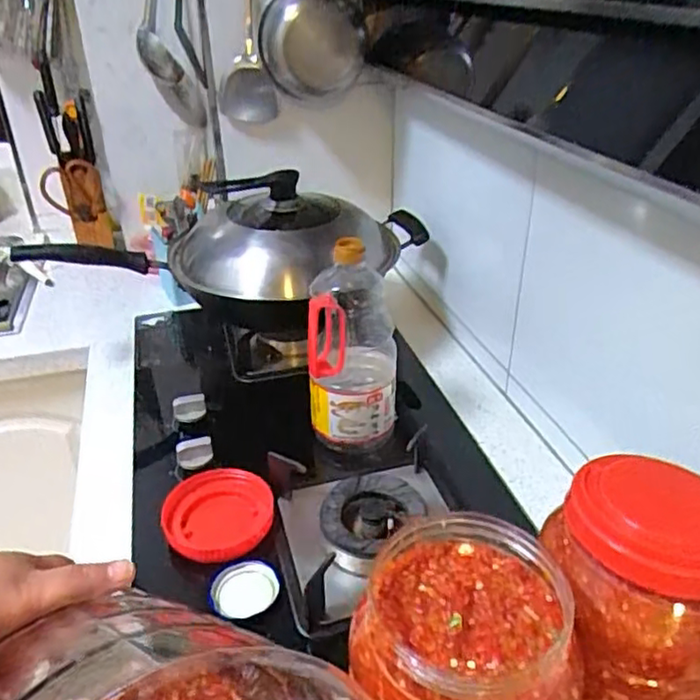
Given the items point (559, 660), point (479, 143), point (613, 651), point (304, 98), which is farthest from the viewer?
point (304, 98)

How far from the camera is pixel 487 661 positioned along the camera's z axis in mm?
342

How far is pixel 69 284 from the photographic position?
1264 millimetres

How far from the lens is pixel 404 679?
1.108 feet

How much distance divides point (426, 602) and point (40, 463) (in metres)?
0.97

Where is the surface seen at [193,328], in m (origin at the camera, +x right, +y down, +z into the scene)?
(-0.289, -0.040, 1.187)

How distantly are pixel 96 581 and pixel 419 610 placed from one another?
20.0 centimetres

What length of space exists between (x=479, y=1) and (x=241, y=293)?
42.8 centimetres

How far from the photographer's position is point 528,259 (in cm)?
77.2

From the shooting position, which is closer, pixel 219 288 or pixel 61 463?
pixel 219 288

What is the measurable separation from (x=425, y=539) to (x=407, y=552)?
0.056 feet

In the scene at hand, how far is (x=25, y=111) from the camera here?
133.2 centimetres

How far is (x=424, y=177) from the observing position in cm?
103.7

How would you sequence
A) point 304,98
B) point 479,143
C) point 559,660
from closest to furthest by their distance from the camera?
point 559,660
point 479,143
point 304,98

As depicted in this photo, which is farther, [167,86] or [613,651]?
[167,86]

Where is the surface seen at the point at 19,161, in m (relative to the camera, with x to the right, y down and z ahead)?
(-0.767, -0.438, 1.492)

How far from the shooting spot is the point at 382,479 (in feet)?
2.27

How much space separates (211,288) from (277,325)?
0.420 ft

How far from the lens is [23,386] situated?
1.07m

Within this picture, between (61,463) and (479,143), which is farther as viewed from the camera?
(61,463)

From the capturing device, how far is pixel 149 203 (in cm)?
135.0

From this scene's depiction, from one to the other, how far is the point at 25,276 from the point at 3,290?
0.06 meters

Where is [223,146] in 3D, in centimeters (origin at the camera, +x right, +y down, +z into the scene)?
(-24.3, -39.3, 123.8)
